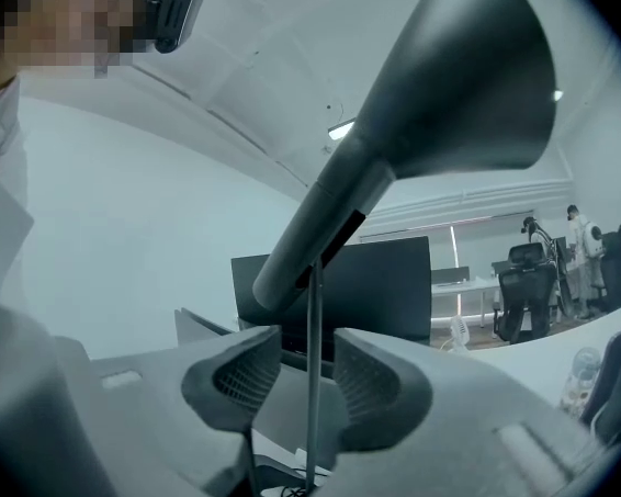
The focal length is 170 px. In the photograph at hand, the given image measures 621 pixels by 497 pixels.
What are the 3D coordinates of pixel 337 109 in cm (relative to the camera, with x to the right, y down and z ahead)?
(41.1, -203.0, 198.5)

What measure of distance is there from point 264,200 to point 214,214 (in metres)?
0.875

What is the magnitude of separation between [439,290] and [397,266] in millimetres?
2420

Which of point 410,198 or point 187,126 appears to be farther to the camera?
point 410,198

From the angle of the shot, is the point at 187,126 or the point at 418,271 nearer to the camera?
the point at 418,271

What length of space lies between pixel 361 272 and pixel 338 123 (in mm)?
2764

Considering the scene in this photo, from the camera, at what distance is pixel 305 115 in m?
2.095

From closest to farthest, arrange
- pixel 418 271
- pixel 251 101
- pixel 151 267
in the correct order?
pixel 418 271 → pixel 151 267 → pixel 251 101

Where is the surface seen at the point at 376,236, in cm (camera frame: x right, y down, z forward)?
(135.1, -24.4, 325.1)

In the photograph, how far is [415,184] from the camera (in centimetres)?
256.5

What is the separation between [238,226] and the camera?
6.083 ft

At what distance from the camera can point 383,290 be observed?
1.134 feet

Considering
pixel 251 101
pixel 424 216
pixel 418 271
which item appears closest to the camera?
pixel 418 271

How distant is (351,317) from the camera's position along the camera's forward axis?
0.377 metres

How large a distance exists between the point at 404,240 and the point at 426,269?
0.248ft

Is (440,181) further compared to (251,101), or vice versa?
(440,181)

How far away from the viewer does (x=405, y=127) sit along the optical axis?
3.19 inches

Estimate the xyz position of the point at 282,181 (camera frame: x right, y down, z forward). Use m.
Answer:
(-0.518, -1.258, 2.947)

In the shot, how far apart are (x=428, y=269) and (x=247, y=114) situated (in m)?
2.888

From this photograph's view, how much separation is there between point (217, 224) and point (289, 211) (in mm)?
1374

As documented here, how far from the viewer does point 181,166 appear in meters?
1.314

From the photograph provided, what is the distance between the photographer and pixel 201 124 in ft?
5.349

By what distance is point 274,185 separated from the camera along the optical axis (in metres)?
2.738
